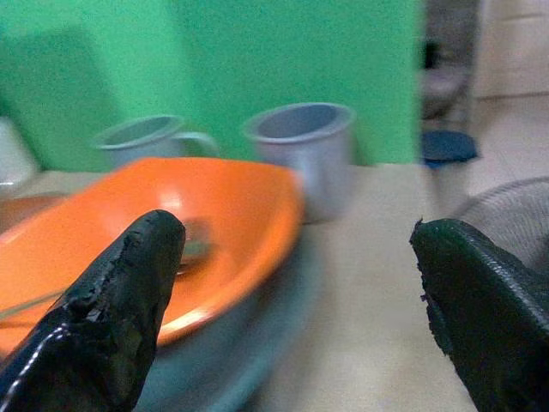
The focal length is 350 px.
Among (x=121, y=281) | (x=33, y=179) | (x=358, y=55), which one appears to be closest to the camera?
(x=121, y=281)

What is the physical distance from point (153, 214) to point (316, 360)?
5.66 inches

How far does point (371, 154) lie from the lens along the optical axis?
0.349 metres

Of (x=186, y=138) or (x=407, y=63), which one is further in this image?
(x=186, y=138)

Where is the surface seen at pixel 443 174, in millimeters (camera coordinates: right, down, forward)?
(520, -87, 1068)

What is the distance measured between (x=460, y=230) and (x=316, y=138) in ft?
0.581

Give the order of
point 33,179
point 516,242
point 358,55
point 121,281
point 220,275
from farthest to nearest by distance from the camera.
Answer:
point 516,242 → point 33,179 → point 358,55 → point 220,275 → point 121,281

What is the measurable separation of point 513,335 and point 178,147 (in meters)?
0.320

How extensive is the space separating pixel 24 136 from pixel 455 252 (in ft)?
1.971

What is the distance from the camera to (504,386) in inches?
2.54

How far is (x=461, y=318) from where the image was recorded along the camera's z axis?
77 mm

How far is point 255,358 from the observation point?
17.2 cm

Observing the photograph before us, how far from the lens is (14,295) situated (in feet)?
0.695

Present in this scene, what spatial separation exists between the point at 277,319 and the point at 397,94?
0.227m

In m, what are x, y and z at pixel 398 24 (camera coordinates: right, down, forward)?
(0.100, -0.144, 0.280)

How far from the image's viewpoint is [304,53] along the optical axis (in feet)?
1.042

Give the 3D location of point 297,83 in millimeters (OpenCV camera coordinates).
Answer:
(22, -115, 335)

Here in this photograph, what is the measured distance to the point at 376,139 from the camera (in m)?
0.339

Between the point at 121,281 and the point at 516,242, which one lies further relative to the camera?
the point at 516,242

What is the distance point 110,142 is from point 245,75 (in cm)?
15.6

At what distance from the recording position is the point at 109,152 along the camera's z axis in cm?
32.4

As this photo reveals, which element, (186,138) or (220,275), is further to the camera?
(186,138)

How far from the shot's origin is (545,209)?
610mm
